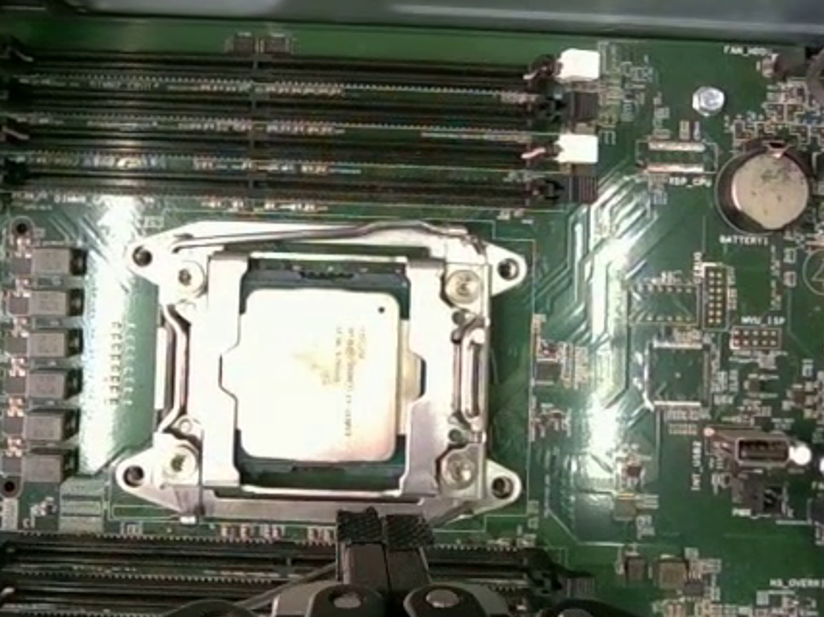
The coin battery @ (763, 189) gets reached by a sideways scan starting at the image centre if the scan goes which way, left or right? -> right
Which half of a non-mirrored copy of this photo contains the part of the cpu cover @ (222, 353), right or left? -> left
